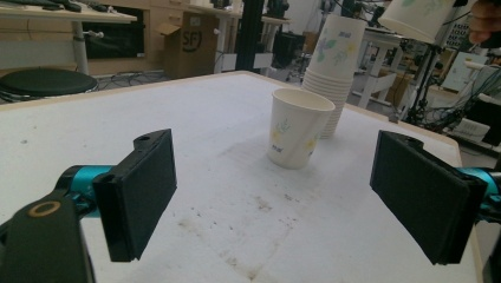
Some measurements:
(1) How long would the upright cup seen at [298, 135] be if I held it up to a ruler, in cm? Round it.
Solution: About 10 centimetres.
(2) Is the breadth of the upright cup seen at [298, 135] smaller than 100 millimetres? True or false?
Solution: True.
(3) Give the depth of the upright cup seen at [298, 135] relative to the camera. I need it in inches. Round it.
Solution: About 11 inches.
